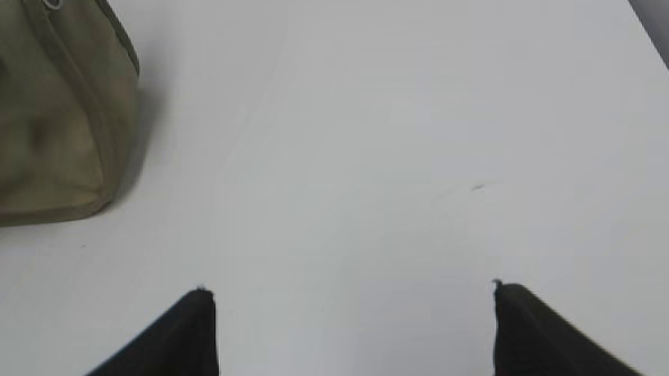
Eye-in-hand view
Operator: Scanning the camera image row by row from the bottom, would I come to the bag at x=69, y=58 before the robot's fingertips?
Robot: No
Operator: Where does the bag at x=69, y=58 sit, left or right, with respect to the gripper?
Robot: Left
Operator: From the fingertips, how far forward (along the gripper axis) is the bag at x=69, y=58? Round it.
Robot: 25 cm
